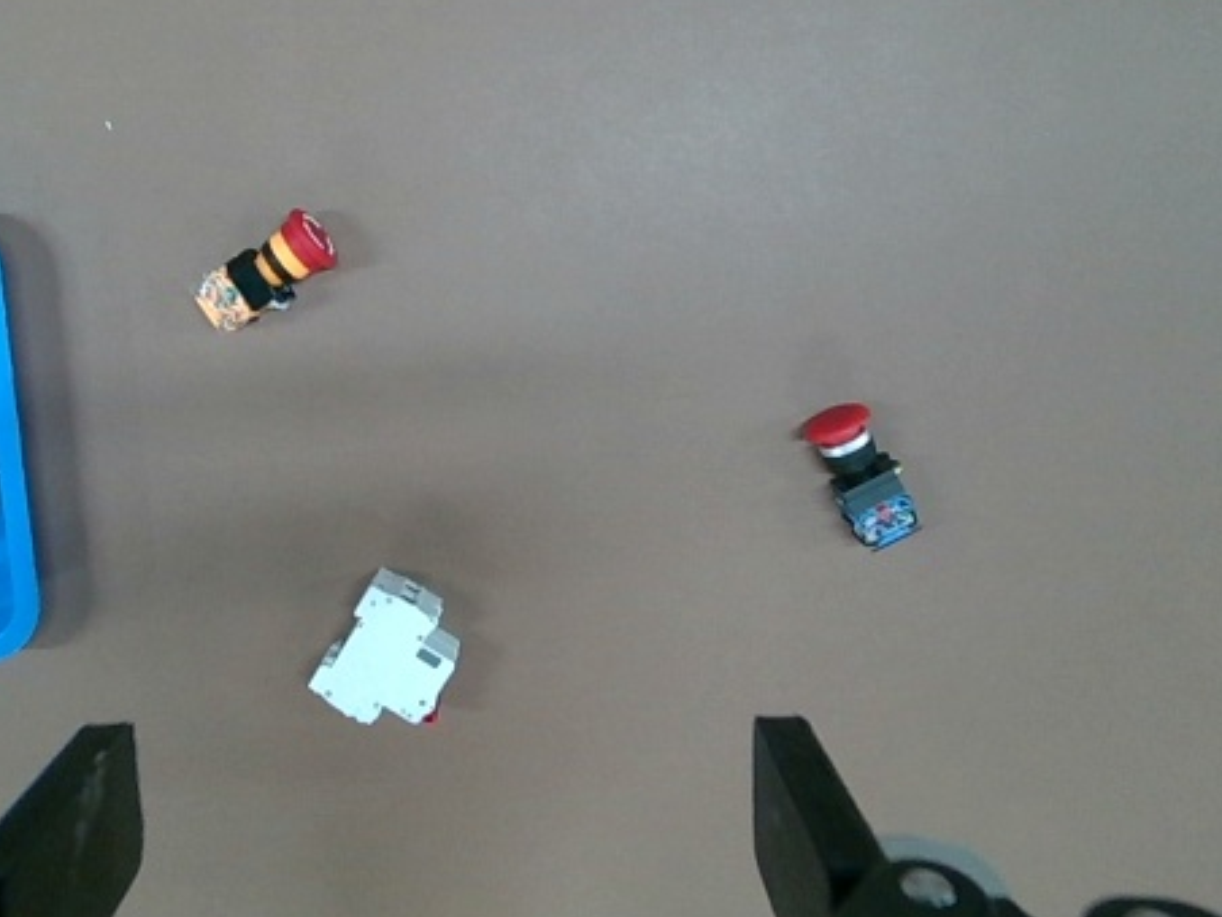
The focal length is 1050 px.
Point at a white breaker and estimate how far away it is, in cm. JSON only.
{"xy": [387, 653], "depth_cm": 59.5}
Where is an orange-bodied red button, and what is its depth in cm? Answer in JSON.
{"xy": [266, 279], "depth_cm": 57.9}
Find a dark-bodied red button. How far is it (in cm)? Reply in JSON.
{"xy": [861, 474], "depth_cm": 58.3}
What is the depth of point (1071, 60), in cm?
57.1
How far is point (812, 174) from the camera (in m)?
0.585
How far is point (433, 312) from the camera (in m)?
0.605
